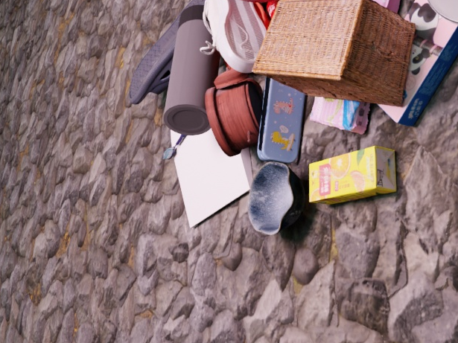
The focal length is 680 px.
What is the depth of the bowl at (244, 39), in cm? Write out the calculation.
Edges: (254, 2), (239, 71)
True size across the line of sight ≈ 12.4 cm
Size in the image = sqrt((254 - 239)^2 + (71 - 2)^2) = 71 px
Depth = focal length * true size / size in the image = 680 * 12.4 / 71 = 118.8 cm
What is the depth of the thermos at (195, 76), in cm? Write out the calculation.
Edges: (202, 4), (181, 134)
True size across the line of sight ≈ 23.2 cm
Size in the image = sqrt((202 - 181)^2 + (134 - 4)^2) = 132 px
Depth = focal length * true size / size in the image = 680 * 23.2 / 132 = 119.5 cm
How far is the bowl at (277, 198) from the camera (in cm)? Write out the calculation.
Edges: (272, 161), (272, 235)
True size across the line of sight ≈ 11.1 cm
Size in the image = 235 - 161 = 74 px
Depth = focal length * true size / size in the image = 680 * 11.1 / 74 = 102.0 cm
